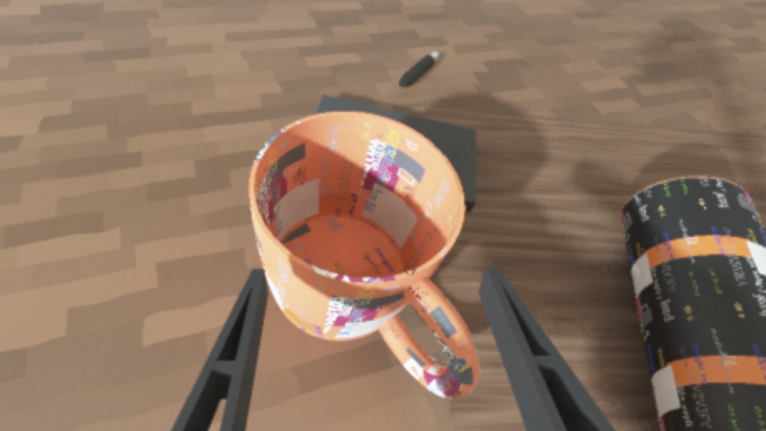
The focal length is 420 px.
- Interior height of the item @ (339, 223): 2.5 inches
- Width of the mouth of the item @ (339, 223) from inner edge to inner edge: 2.8 inches
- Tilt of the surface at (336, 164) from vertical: 4 deg
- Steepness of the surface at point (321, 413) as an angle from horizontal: 0 deg
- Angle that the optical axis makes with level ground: 53 deg
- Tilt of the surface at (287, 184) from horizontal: 85 deg
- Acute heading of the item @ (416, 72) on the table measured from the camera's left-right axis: 57 deg
